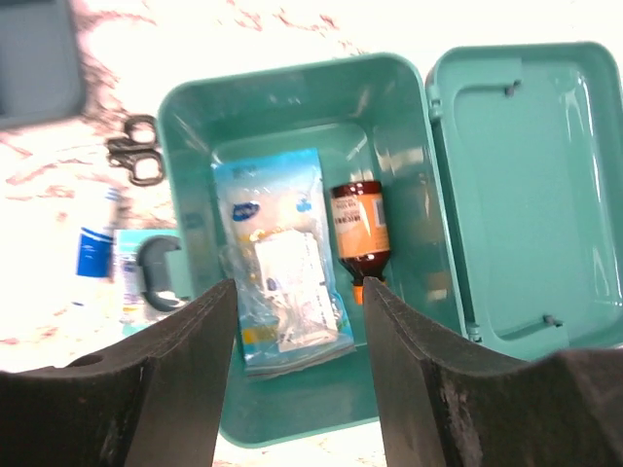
After a 10 centimeters push forward along its pointing axis, is the end effector still shy of the blue-and-white foil sachet at 268,219? Answer yes or no.
Answer: Yes
What side-to-side motion aligns the claw with the blue-and-white foil sachet at 268,219? A rough figure will do. Reply in plain English.
Answer: Estimate: 3 centimeters to the left.
Question for the scene: gripper goes 30 centimeters ahead in its facing direction — is the orange label at 358,233 still beyond it? Answer yes or no.
Answer: No
